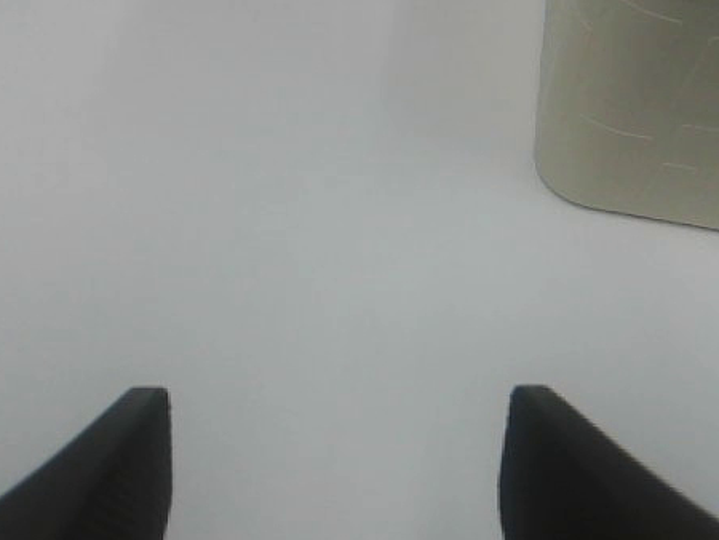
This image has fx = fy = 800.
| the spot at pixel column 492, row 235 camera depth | 40.0 centimeters |
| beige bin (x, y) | column 699, row 56 |
